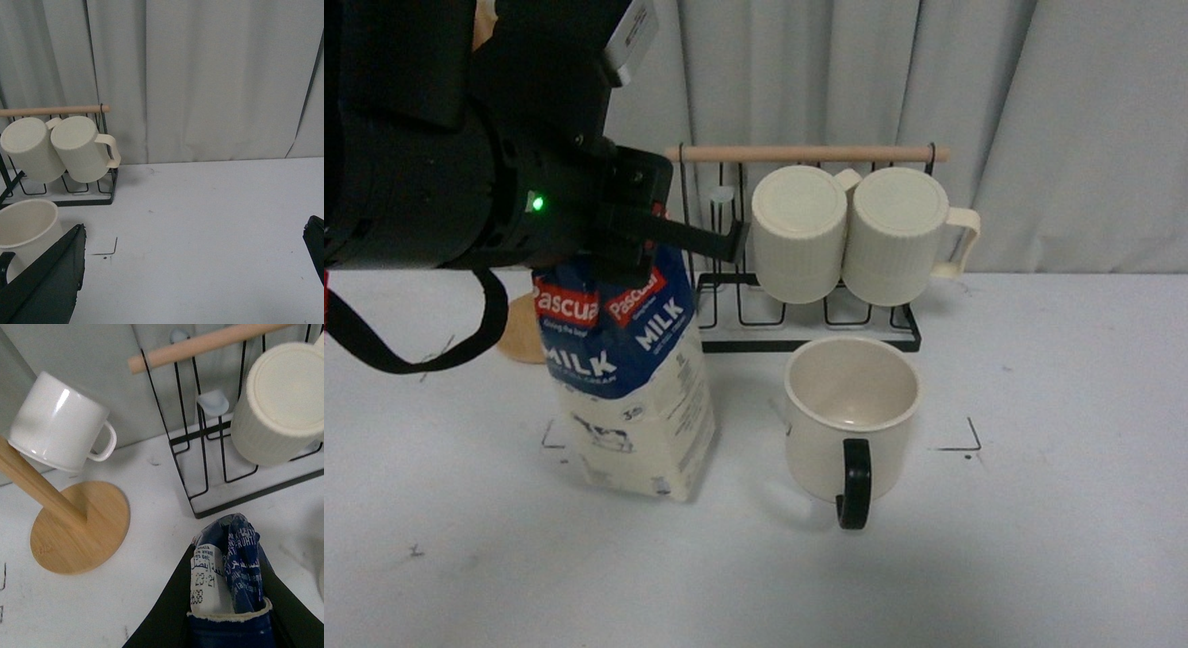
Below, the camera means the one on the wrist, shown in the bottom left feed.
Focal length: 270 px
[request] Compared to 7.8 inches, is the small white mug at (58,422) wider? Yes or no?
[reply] No
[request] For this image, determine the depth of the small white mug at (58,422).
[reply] I'd say 8.7 inches.
